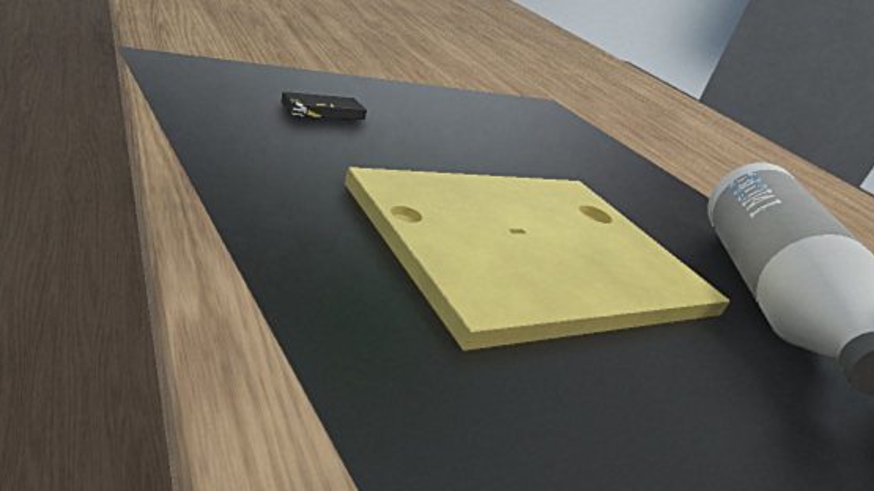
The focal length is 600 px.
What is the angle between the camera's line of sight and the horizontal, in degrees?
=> 28°.
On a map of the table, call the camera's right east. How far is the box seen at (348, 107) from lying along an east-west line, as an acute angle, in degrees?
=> 33°.
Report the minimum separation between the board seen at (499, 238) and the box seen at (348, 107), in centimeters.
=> 9.9 centimetres.
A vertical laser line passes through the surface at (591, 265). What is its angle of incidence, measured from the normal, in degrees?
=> 0°.
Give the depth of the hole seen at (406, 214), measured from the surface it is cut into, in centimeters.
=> 0.5 centimetres.
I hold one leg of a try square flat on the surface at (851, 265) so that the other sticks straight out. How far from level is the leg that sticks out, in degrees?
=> 59°.
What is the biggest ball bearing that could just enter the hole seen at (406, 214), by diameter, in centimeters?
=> 1.8 centimetres.
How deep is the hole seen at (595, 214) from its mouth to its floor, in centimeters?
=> 0.7 centimetres.
